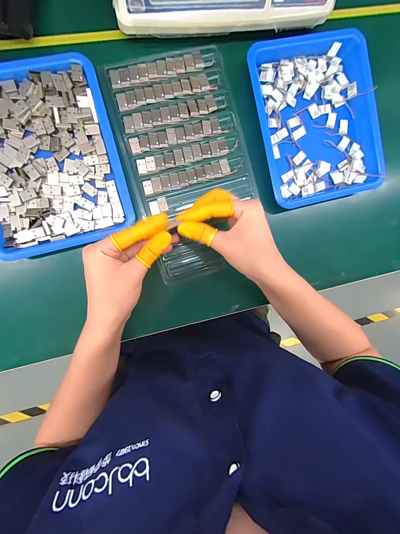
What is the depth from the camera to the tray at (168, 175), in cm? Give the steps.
Edges: (153, 55), (214, 273)
Actual span across the line of sight ≈ 31.6 cm
Apparent span = √((214 − 153)² + (273 − 55)²) = 226 px
Focal length ≈ 240 px
Depth = focal length × actual span ÷ apparent span = 240 × 31.6 ÷ 226 = 33.6 cm
